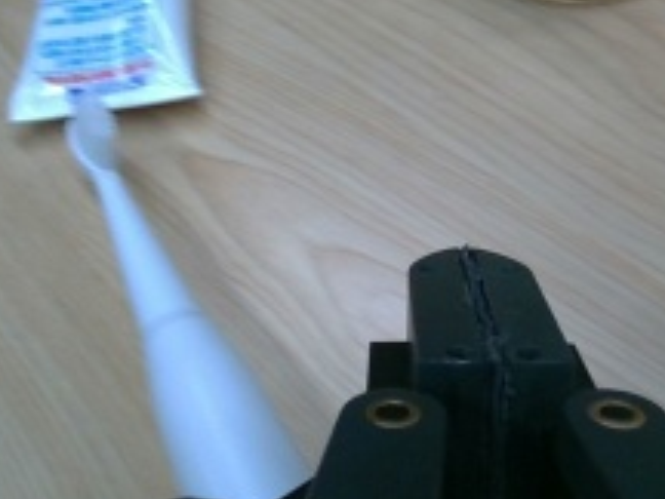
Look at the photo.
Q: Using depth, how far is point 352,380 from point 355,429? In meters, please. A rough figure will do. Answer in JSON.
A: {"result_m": 0.09}
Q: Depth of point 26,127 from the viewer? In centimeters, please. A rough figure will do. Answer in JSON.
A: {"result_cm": 23}
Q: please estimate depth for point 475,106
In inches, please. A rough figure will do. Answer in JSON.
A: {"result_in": 7}
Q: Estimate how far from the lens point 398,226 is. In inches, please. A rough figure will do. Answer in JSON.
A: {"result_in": 7}
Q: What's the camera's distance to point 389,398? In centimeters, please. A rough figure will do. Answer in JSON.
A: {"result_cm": 7}
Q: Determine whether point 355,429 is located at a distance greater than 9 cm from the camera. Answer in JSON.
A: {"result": false}
